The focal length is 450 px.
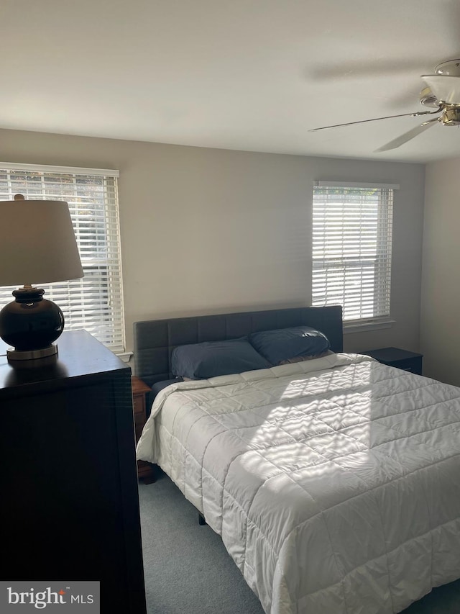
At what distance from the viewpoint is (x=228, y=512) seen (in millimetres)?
2006

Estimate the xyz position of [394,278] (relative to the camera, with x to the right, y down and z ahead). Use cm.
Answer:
(175, -31, 473)

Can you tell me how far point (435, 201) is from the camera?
4645 millimetres

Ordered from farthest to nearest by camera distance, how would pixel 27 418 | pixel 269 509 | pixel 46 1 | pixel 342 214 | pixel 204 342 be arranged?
1. pixel 342 214
2. pixel 204 342
3. pixel 269 509
4. pixel 46 1
5. pixel 27 418

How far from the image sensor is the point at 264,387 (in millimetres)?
3006

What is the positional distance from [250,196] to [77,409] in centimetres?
294

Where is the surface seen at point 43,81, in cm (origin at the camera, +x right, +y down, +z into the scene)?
(-88, -106, 210)

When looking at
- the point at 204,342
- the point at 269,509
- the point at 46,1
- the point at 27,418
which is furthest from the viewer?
the point at 204,342

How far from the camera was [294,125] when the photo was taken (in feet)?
9.77

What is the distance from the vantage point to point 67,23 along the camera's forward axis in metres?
1.57

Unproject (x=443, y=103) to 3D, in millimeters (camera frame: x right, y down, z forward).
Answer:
(977, -929, 2033)

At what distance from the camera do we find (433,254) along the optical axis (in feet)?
15.5

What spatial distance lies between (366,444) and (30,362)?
62.9 inches

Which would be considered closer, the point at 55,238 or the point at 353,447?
the point at 55,238

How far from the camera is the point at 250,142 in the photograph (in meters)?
3.43

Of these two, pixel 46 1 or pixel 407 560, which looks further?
pixel 407 560

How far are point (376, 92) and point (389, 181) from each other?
7.72 ft

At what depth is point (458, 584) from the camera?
2104 mm

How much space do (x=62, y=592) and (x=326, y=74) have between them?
226 cm

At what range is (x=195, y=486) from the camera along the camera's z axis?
235cm

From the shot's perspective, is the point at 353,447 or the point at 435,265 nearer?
the point at 353,447

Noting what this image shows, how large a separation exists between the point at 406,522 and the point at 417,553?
0.13 m

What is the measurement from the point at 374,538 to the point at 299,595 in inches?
14.5
